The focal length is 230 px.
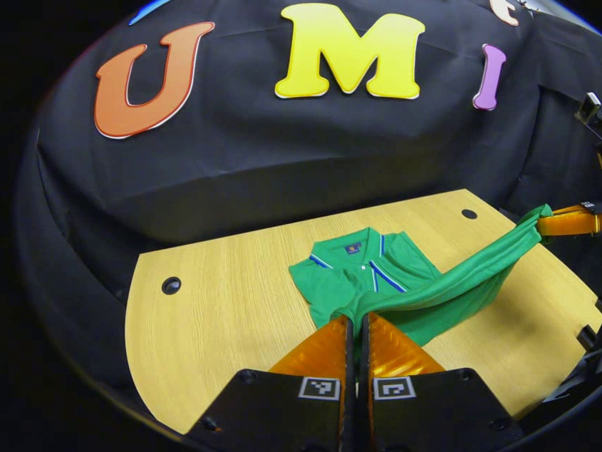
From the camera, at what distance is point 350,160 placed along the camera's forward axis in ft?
1.698

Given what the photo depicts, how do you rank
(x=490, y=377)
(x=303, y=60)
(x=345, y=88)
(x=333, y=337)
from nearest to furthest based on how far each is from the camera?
(x=333, y=337) → (x=490, y=377) → (x=303, y=60) → (x=345, y=88)

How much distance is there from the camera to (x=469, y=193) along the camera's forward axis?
64.1 cm

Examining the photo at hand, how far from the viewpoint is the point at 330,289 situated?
39.3 centimetres

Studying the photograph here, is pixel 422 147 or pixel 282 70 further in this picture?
pixel 422 147

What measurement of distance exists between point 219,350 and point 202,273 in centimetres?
20.6

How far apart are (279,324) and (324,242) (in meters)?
0.239

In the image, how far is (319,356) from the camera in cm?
9.1

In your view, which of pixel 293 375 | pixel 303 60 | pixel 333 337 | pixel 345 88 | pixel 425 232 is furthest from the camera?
pixel 425 232

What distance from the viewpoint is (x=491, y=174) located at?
24.64 inches

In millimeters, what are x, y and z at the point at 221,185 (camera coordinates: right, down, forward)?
(-186, -100, 493)

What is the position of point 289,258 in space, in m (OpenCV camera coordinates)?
(-0.027, 0.080, 0.496)

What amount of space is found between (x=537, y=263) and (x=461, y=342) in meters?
0.363

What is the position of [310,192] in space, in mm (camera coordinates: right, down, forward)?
(23, -94, 557)

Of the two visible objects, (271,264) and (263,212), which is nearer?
(271,264)

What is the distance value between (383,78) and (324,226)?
0.438 m

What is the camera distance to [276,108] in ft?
1.369

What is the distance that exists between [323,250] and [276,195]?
18.4 cm

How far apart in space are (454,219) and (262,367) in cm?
60.9

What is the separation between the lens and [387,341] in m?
0.096

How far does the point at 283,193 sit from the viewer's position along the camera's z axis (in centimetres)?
54.3

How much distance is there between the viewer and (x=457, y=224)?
0.506m

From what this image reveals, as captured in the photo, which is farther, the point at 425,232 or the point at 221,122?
the point at 425,232
